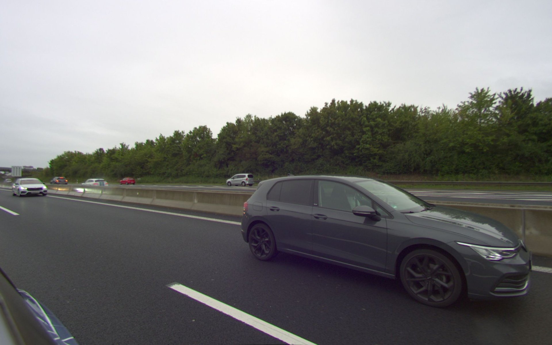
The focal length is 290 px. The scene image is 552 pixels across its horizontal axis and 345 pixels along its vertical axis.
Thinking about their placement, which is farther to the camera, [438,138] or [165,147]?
[165,147]

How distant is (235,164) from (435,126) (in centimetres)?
3374

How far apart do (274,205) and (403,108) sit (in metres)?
43.3

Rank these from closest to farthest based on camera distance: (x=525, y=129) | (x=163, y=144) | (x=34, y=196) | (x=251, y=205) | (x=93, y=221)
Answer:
(x=251, y=205) < (x=93, y=221) < (x=34, y=196) < (x=525, y=129) < (x=163, y=144)

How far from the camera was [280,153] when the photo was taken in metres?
49.9

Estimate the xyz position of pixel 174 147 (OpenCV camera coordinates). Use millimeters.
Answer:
(-22426, -5329, 66488)

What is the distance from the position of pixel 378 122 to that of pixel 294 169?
1438 cm

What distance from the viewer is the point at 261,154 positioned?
165 ft

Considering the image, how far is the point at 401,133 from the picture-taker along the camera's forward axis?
42.5 m

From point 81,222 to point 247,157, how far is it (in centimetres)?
4133

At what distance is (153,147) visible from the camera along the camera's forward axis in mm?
78198

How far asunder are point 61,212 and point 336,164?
118 feet

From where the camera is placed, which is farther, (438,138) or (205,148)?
(205,148)

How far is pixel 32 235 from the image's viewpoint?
7.58 meters

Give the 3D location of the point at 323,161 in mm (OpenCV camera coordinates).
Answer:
(8101, -1551, 44553)

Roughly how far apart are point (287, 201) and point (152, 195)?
1103 cm

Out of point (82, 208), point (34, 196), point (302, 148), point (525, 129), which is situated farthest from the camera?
point (302, 148)

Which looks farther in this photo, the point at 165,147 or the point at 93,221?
the point at 165,147

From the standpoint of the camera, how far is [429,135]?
3734cm

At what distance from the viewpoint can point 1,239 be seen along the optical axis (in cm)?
713

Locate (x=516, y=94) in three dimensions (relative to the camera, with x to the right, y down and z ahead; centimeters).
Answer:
(2989, -912, 3503)

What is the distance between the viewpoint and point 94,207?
569 inches

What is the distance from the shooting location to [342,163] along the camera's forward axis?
44.3 meters
